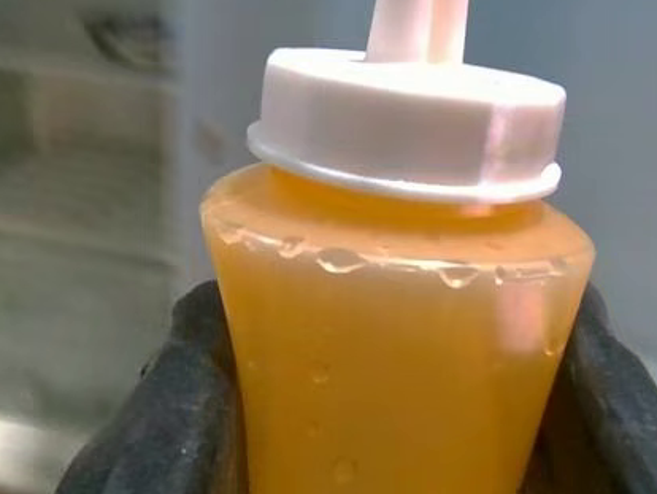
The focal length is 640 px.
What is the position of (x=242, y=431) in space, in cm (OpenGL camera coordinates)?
(-1.0, -2.1, -7.1)

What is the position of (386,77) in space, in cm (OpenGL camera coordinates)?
(0.6, 1.6, -6.2)

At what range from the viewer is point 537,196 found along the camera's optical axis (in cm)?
6.7

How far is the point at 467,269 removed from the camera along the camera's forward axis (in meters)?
0.060

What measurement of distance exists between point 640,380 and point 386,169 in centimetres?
3.5

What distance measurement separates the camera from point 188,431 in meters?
0.060

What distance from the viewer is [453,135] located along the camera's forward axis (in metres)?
0.062

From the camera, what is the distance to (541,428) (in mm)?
77

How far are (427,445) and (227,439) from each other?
0.070 ft

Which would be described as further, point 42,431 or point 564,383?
point 42,431

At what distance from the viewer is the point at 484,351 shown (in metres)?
0.064

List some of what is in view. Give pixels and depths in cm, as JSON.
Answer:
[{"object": "sauce bottle", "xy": [392, 355], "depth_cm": 6.3}]

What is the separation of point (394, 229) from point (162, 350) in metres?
0.029

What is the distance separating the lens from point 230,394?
0.220 feet

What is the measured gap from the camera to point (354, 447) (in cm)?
6.9

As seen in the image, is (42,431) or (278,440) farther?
(42,431)
